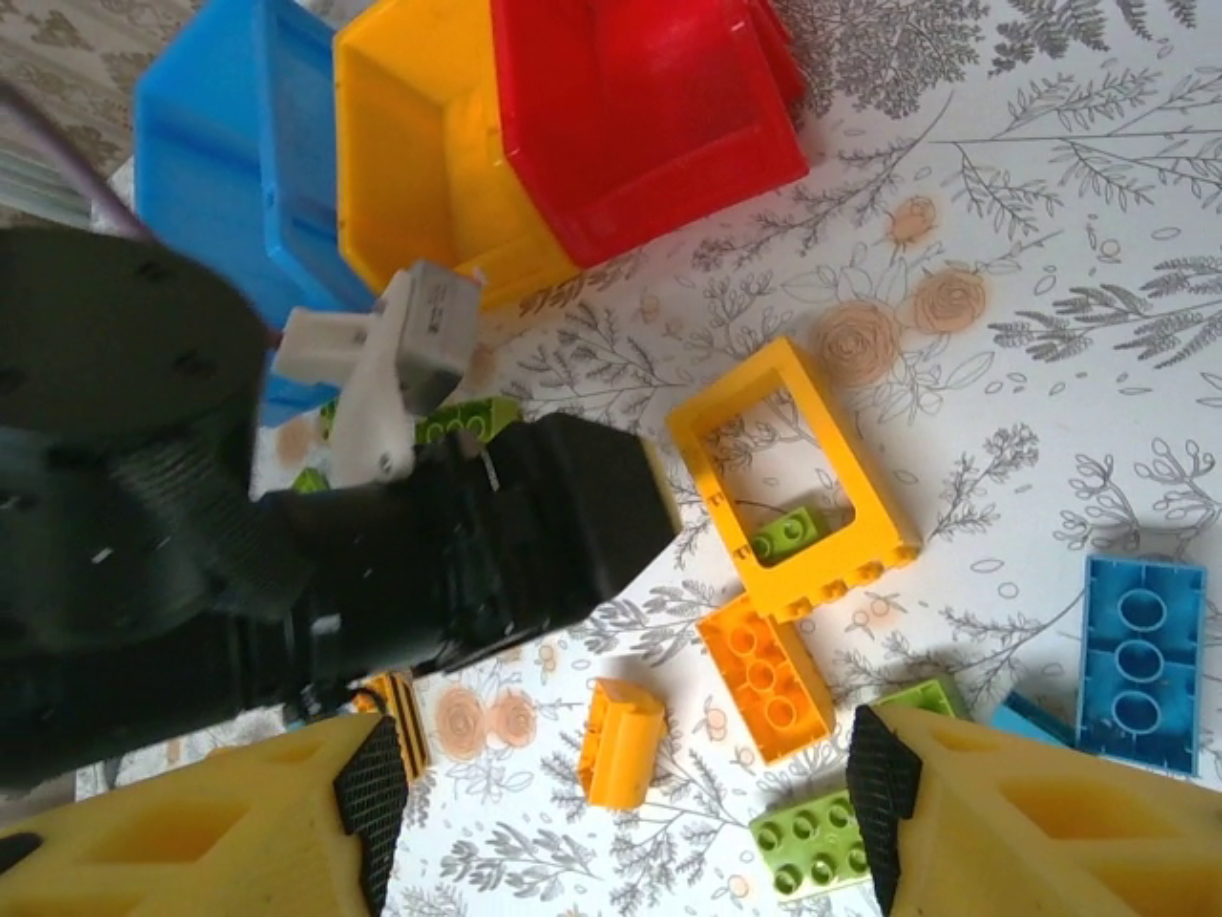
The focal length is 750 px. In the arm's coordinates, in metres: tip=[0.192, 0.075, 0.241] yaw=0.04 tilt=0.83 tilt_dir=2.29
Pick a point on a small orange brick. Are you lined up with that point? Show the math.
Small orange brick: at (625, 742)
Where the gripper would land, going straight down: (968, 635)
Error right in the picture ≈ -0.137 m
Error up in the picture ≈ -0.046 m
Picture right, in the arm's axes = (cos(yaw), sin(yaw)) = (cos(0.04), sin(0.04)) = (0.999, 0.040)
Picture up, in the arm's axes = (-sin(yaw), cos(yaw)) = (-0.040, 0.999)
Move = error right * picture right + error up * picture up = -0.137 * (0.999, 0.040) + (-0.046) * (-0.040, 0.999) = (-0.135, -0.051) m
Goal = tip + move = (0.192, 0.075) + (-0.135, -0.051) = (0.057, 0.024) m
Length of the move = sqrt((-0.135)^2 + (-0.051)^2) = 0.144 m
Lined up (within 0.02 m)? 0.144 >= 0.02, so no
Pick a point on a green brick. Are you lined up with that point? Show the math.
Green brick: at (821, 841)
Where the gripper would land, going straight down: (968, 635)
Error right in the picture ≈ -0.055 m
Error up in the picture ≈ -0.077 m
Picture right, in the arm's axes = (cos(yaw), sin(yaw)) = (cos(0.04), sin(0.04)) = (0.999, 0.040)
Picture up, in the arm's axes = (-sin(yaw), cos(yaw)) = (-0.040, 0.999)
Move = error right * picture right + error up * picture up = -0.055 * (0.999, 0.040) + (-0.077) * (-0.040, 0.999) = (-0.052, -0.079) m
Goal = tip + move = (0.192, 0.075) + (-0.052, -0.079) = (0.140, -0.004) m
Length of the move = sqrt((-0.052)^2 + (-0.079)^2) = 0.095 m
Lined up (within 0.02 m)? 0.095 >= 0.02, so no
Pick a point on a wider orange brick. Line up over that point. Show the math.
Wider orange brick: at (764, 677)
Where the gripper would land, going straight down: (968, 635)
Error right in the picture ≈ -0.077 m
Error up in the picture ≈ -0.017 m
Picture right, in the arm's axes = (cos(yaw), sin(yaw)) = (cos(0.04), sin(0.04)) = (0.999, 0.040)
Picture up, in the arm's axes = (-sin(yaw), cos(yaw)) = (-0.040, 0.999)
Move = error right * picture right + error up * picture up = -0.077 * (0.999, 0.040) + (-0.017) * (-0.040, 0.999) = (-0.076, -0.020) m
Goal = tip + move = (0.192, 0.075) + (-0.076, -0.020) = (0.116, 0.055) m
Length of the move = sqrt((-0.076)^2 + (-0.020)^2) = 0.079 m
Lined up already (within 0.02 m)? 0.079 >= 0.02, so no
